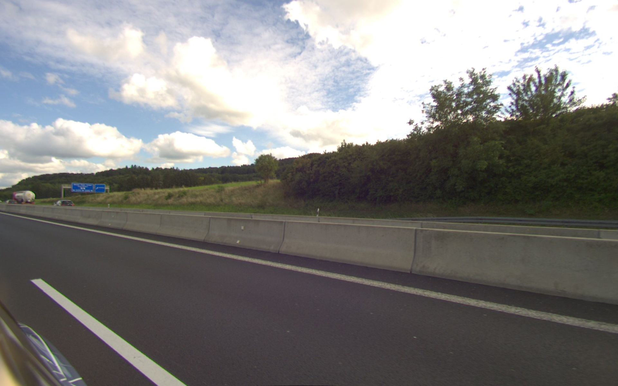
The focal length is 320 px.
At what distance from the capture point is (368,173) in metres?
28.3

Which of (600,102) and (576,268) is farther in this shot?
(600,102)

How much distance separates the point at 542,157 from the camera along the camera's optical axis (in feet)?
71.4

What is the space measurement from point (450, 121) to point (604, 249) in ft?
66.6

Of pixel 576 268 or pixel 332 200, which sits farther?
pixel 332 200

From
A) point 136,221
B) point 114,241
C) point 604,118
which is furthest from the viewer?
point 604,118

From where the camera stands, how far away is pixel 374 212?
28.2 m

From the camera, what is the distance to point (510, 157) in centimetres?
2222

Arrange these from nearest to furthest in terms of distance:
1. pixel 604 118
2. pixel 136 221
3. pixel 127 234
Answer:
pixel 127 234
pixel 136 221
pixel 604 118

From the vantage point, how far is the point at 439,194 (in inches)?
978

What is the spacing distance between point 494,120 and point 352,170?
12312 millimetres

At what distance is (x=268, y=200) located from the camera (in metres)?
37.9

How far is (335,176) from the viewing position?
31601mm

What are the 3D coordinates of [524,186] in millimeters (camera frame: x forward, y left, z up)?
(21436, -14728, 337)

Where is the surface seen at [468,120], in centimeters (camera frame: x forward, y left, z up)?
(2251, -1149, 486)

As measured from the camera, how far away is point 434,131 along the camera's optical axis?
2714cm

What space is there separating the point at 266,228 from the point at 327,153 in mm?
27876

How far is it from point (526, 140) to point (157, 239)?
2521 cm

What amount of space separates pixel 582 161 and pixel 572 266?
20108 mm

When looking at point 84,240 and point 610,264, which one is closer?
point 610,264

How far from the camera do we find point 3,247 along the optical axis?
33.3 feet

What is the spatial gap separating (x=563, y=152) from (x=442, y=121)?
25.9 feet

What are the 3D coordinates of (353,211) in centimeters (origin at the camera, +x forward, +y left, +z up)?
(2942, -450, -178)
